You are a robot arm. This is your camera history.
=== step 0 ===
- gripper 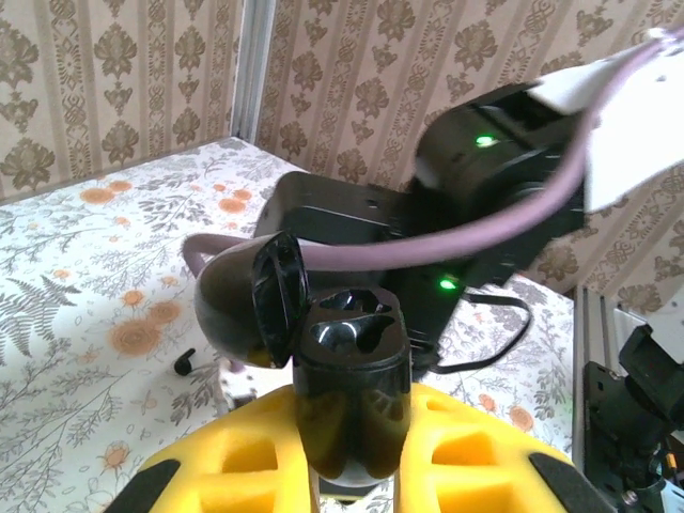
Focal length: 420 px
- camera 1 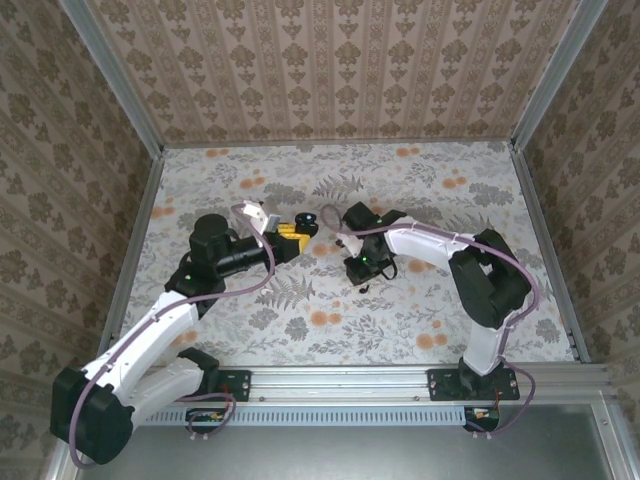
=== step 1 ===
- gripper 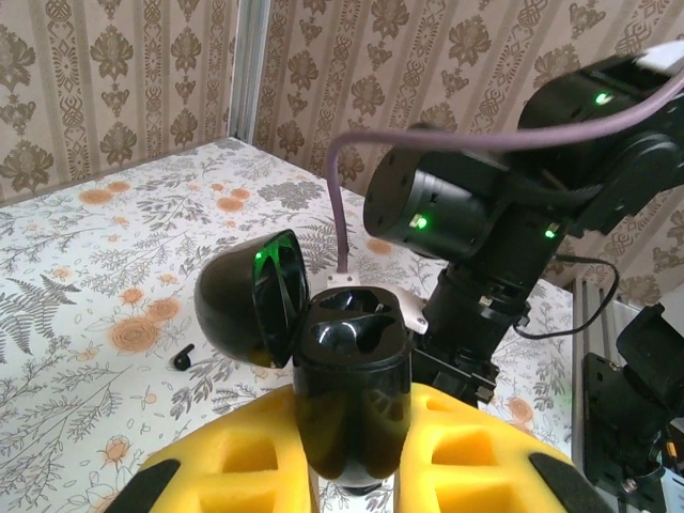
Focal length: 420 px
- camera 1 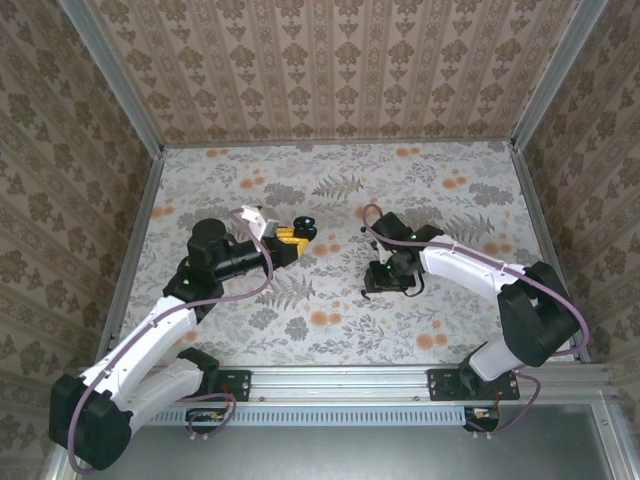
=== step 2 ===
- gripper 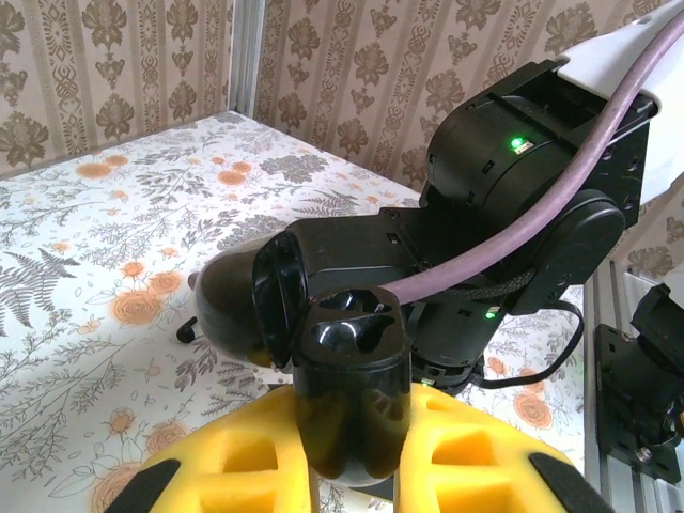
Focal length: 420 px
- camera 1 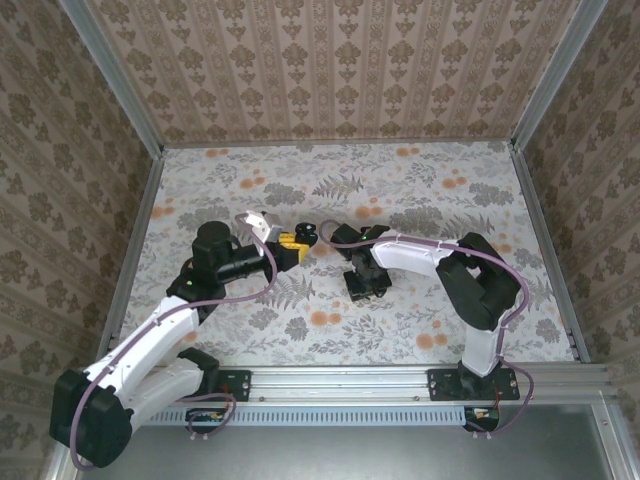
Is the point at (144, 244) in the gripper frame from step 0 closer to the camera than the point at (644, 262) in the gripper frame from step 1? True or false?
true
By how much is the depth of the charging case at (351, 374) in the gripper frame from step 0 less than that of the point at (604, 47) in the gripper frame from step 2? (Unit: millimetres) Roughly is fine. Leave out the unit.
111
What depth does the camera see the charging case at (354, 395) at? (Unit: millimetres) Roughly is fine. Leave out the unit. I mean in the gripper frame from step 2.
63
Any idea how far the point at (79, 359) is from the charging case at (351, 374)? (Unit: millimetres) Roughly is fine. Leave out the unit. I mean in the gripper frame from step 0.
397
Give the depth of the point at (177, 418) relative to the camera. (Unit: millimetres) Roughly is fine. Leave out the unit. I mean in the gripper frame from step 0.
351
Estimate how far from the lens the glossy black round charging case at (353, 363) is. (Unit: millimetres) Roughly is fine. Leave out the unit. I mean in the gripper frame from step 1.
63
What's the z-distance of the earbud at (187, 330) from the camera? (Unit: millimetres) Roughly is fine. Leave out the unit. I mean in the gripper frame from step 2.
379
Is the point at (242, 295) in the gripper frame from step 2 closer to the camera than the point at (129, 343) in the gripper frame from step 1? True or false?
true
